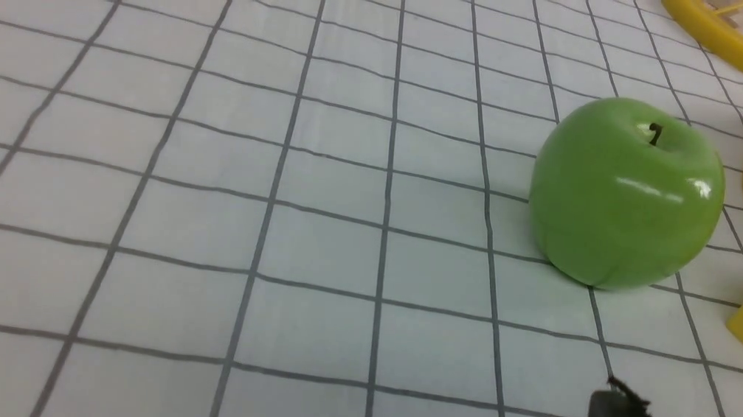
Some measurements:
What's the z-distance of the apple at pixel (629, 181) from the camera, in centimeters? Roughly 25.2 centimeters.
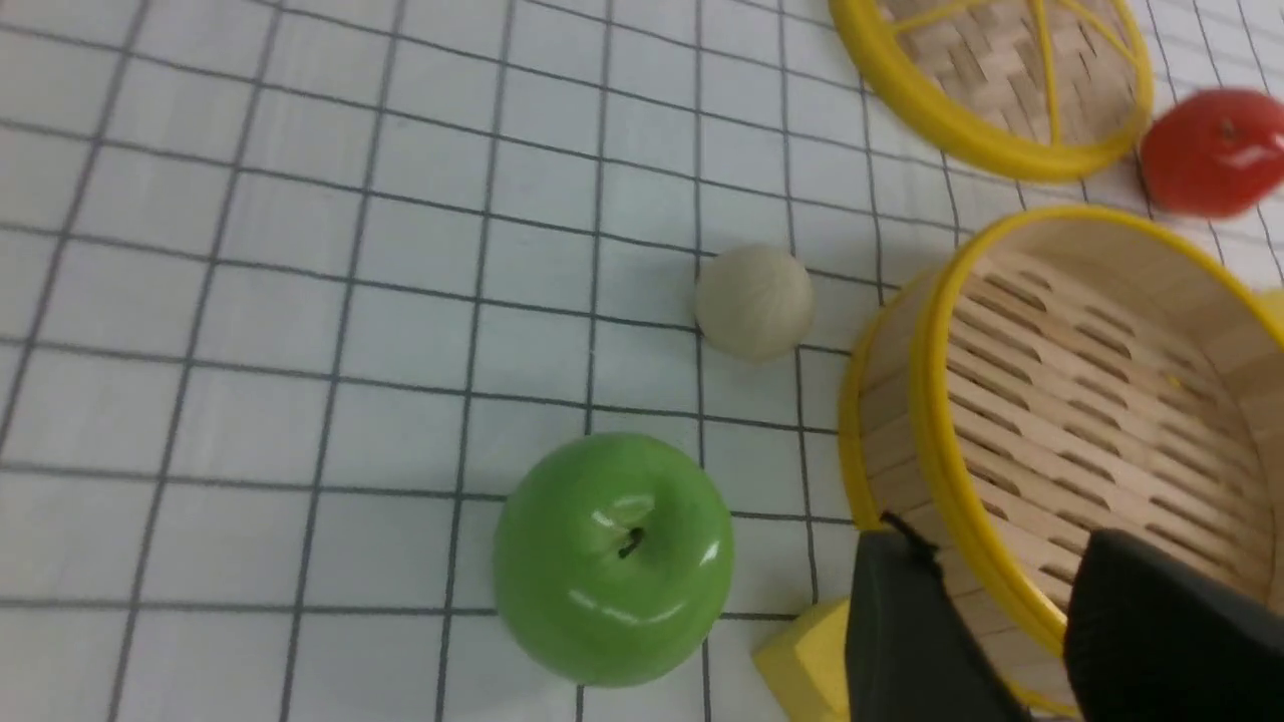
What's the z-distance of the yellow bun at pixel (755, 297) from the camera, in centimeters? Roughly 37.1 centimeters.
